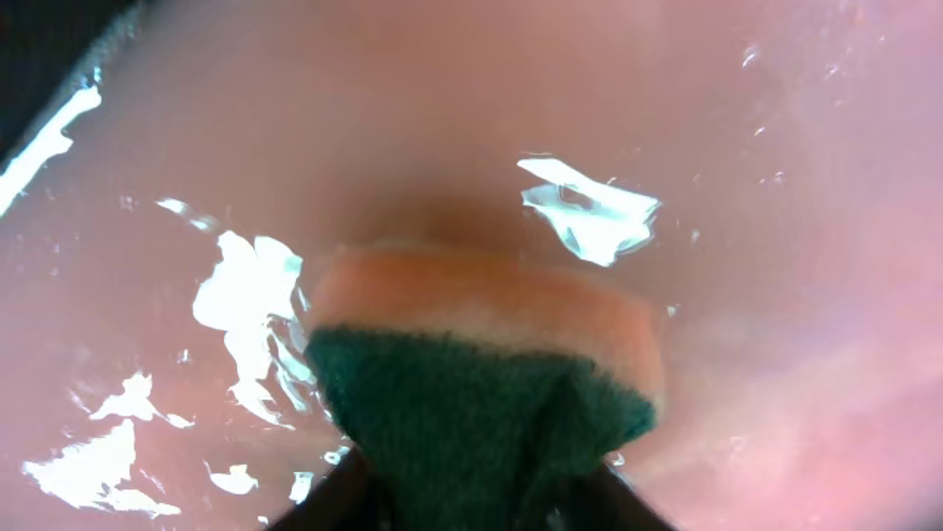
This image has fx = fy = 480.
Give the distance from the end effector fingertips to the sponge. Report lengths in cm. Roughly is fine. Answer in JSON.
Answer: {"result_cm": 3}
